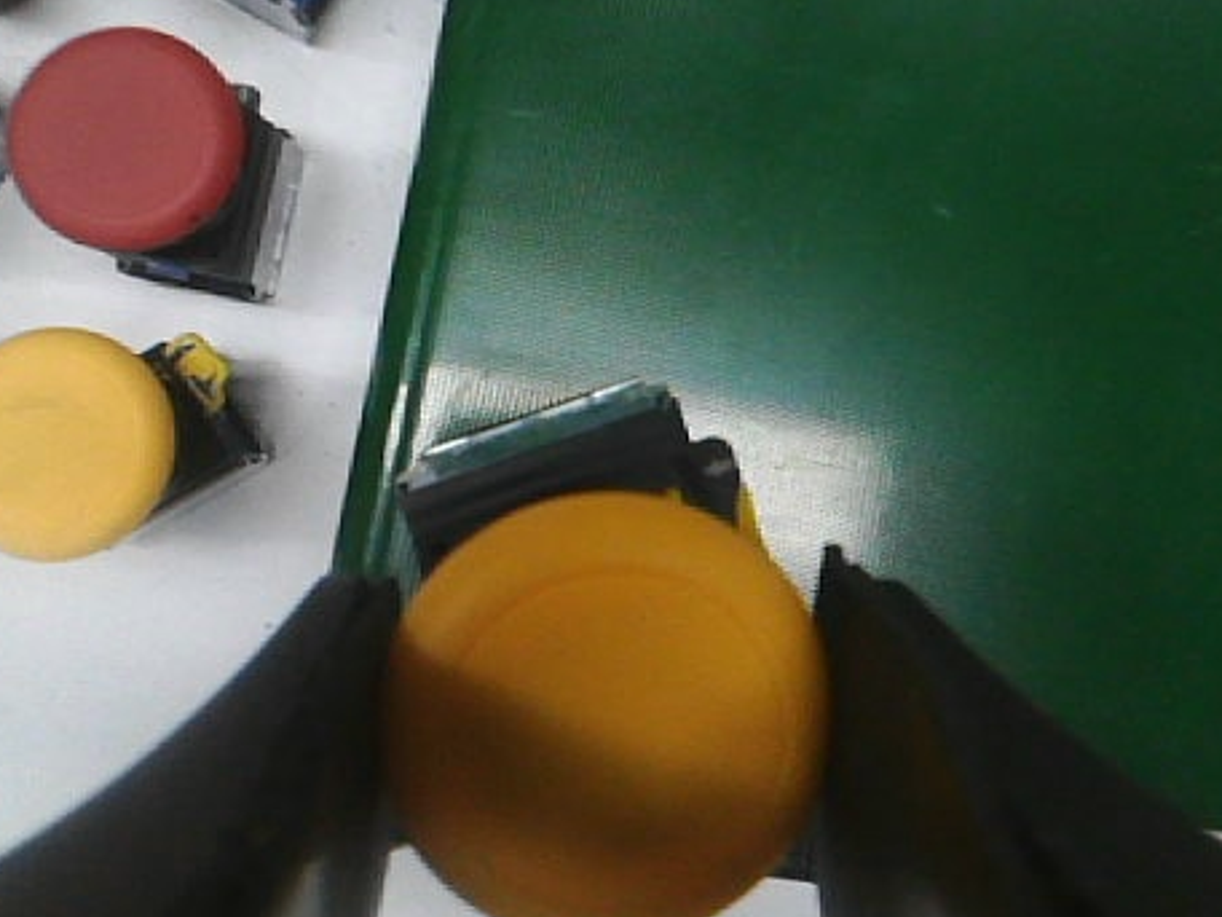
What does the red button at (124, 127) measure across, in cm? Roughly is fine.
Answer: I'd put it at 4 cm.
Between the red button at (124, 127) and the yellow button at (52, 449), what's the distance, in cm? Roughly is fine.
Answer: Approximately 5 cm.
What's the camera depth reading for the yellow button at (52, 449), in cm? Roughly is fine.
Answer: Maybe 22 cm.
